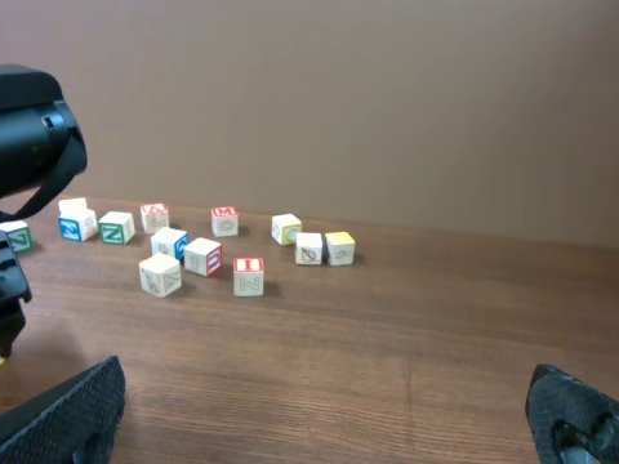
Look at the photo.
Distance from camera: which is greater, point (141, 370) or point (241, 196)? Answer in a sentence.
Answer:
Of point (141, 370) and point (241, 196), the camera is farther from point (241, 196).
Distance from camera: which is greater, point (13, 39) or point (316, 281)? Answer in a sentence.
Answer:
Of point (13, 39) and point (316, 281), the camera is farther from point (13, 39).
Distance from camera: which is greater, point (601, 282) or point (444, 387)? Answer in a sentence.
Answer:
Of point (601, 282) and point (444, 387), the camera is farther from point (601, 282).
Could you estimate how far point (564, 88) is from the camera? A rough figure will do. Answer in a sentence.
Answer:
The distance from the camera to point (564, 88) is 53 centimetres.
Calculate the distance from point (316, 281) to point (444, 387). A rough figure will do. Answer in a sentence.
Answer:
As the crow flies, point (316, 281) to point (444, 387) is 19 centimetres.
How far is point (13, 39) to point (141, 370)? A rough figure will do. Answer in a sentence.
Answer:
Measured point to point, point (13, 39) and point (141, 370) are 51 centimetres apart.
